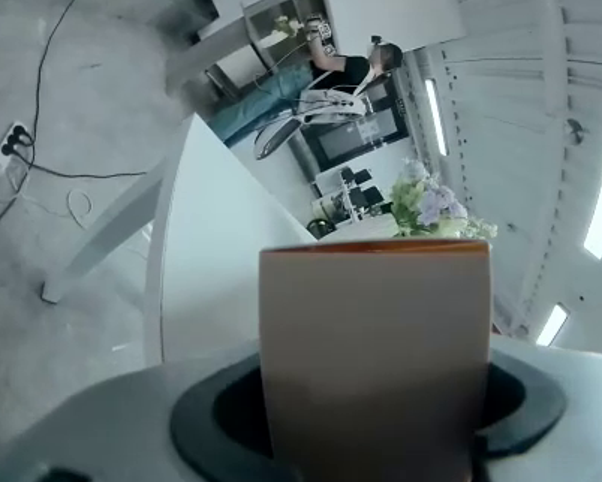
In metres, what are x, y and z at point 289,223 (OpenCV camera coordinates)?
(-0.025, -0.037, 0.503)

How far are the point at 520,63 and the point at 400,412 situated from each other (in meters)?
2.779

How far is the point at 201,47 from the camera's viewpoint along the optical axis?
129.8 centimetres

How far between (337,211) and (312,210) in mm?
474

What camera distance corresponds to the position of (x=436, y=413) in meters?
0.061

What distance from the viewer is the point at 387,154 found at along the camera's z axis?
4421 millimetres

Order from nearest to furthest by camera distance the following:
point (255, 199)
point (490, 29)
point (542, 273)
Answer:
1. point (255, 199)
2. point (490, 29)
3. point (542, 273)

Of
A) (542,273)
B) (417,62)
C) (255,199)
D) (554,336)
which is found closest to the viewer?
(255,199)

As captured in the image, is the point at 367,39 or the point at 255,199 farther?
the point at 367,39

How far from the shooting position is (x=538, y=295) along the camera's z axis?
2.167m

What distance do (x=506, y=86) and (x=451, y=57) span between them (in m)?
1.108

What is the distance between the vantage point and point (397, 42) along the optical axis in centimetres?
178.7

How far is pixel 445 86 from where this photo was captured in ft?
8.176

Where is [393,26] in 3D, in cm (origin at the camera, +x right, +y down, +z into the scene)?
(82.9, -231.2, 167.5)

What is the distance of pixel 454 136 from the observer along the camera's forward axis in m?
2.949

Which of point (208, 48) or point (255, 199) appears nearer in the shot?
point (255, 199)

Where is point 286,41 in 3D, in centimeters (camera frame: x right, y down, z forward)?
(-21.1, -158.8, 147.9)

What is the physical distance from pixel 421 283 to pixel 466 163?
4230mm

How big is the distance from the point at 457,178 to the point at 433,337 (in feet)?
14.782

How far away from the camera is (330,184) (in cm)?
483.3

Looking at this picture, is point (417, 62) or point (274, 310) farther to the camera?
point (417, 62)

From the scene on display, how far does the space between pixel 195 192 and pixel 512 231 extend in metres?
3.842

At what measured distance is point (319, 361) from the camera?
7.3 centimetres
